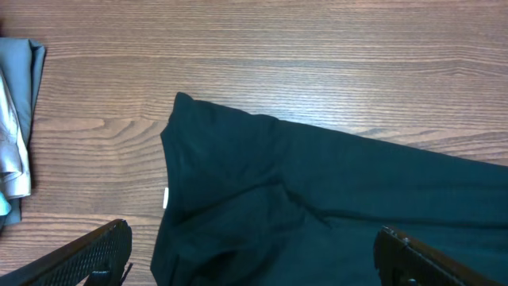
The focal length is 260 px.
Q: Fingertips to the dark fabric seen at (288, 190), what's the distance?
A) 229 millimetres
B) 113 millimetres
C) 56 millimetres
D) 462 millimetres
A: A
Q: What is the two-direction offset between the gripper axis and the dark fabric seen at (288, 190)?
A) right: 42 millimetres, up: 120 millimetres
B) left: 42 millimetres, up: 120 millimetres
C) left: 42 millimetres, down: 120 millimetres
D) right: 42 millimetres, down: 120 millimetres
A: D
